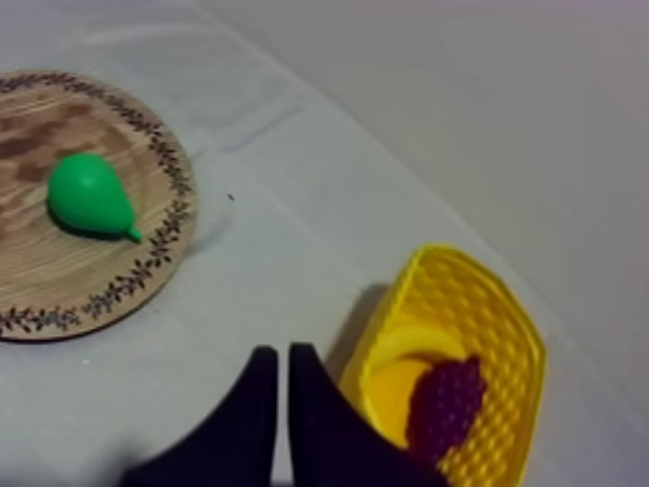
**Question:** Which of these two is further from the camera: point column 47, row 283, point column 312, row 224?
A: point column 312, row 224 B: point column 47, row 283
**Answer:** A

**Question:** Point column 543, row 122 or point column 334, row 78, farther from camera?
A: point column 543, row 122 B: point column 334, row 78
**Answer:** B

**Question:** Checking: how far is point column 36, row 186 from my camera right now?
A: 23.6cm B: 8.6cm C: 39.3cm D: 14.2cm
**Answer:** C

**Question:** How far apart are point column 543, row 122 and point column 334, row 78 in real space, point to point?
A: 6.0cm B: 12.9cm C: 27.6cm D: 2.8cm
**Answer:** C

**Question:** Q: distance between point column 491, row 391 and point column 312, row 224?
A: 15.9cm B: 25.2cm C: 10.1cm
**Answer:** B

**Question:** What is the depth separation between point column 123, row 227 and point column 491, row 391, the farther of the two?
A: 12.9cm B: 7.7cm C: 21.8cm
**Answer:** B

**Question:** How distant is point column 36, row 186 from point column 123, row 227?
A: 16.3cm B: 9.8cm C: 45.4cm D: 27.2cm
**Answer:** B

